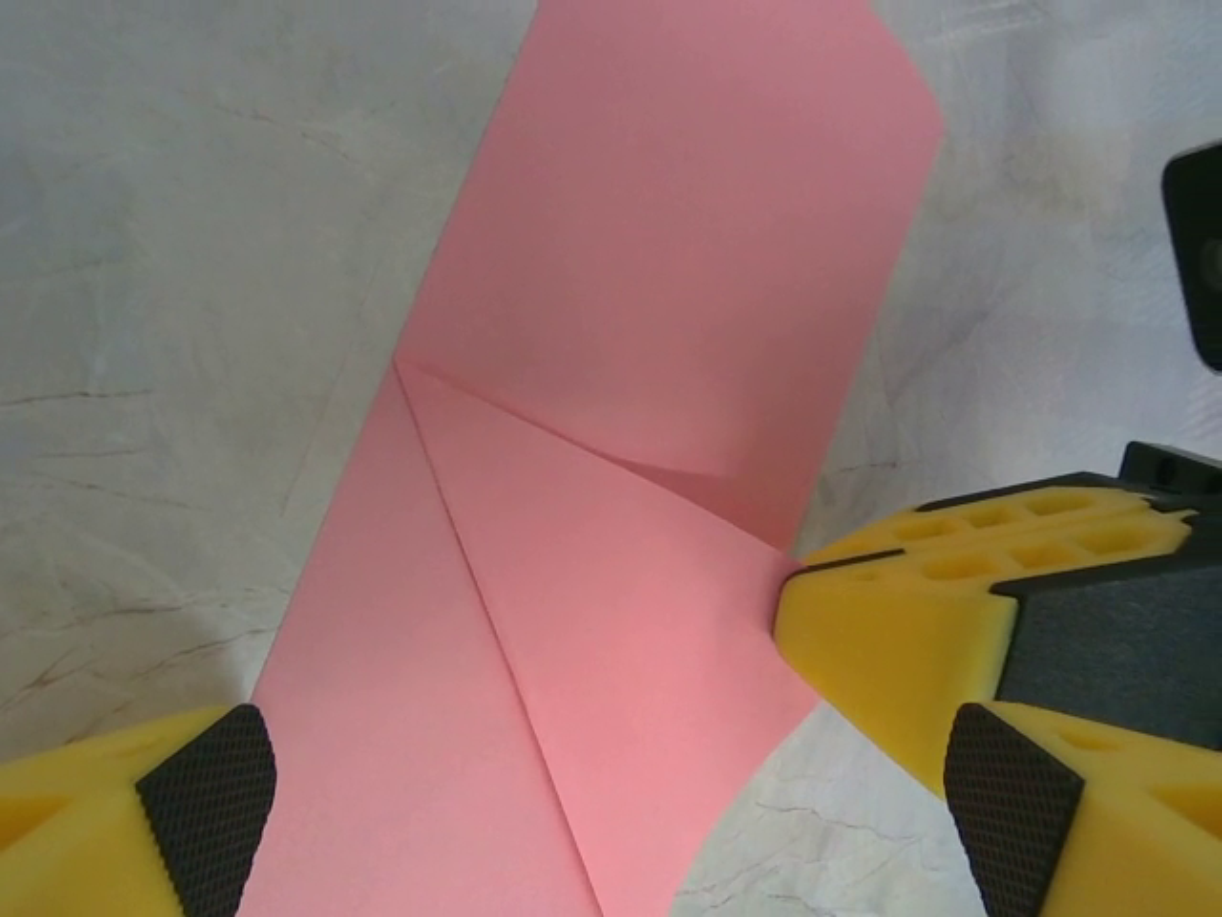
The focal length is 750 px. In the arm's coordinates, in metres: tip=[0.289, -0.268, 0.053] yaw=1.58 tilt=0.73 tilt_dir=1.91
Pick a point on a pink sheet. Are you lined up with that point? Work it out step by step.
Pink sheet: at (524, 686)
Going straight down, the gripper lands at: (464, 646)
Offset right in the image: about 0.011 m
Offset up in the image: about -0.011 m
Image right, in the arm's axes = (cos(yaw), sin(yaw)) = (cos(1.58), sin(1.58)) = (-0.009, 1.000)
Image up, in the arm's axes = (-sin(yaw), cos(yaw)) = (-1.000, -0.009)
Move = offset right * image right + offset up * image up = 0.011 * (-0.009, 1.000) + (-0.011) * (-1.000, -0.009) = (0.011, 0.011) m
Target = tip + move = (0.289, -0.268) + (0.011, 0.011) = (0.300, -0.257) m
Distance to move = sqrt(0.011^2 + 0.011^2) = 0.016 m
Lined up (within 0.02 m)? 0.016 < 0.02, so yes
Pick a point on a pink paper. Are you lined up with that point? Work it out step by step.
Pink paper: at (669, 253)
Going straight down, the gripper lands at: (464, 646)
Offset right in the image: about 0.041 m
Offset up in the image: about 0.061 m
Image right, in the arm's axes = (cos(yaw), sin(yaw)) = (cos(1.58), sin(1.58)) = (-0.009, 1.000)
Image up, in the arm's axes = (-sin(yaw), cos(yaw)) = (-1.000, -0.009)
Move = offset right * image right + offset up * image up = 0.041 * (-0.009, 1.000) + 0.061 * (-1.000, -0.009) = (-0.061, 0.040) m
Target = tip + move = (0.289, -0.268) + (-0.061, 0.040) = (0.228, -0.228) m
Distance to move = sqrt((-0.061)^2 + 0.040^2) = 0.073 m
Lined up (within 0.02 m)? 0.073 >= 0.02, so no
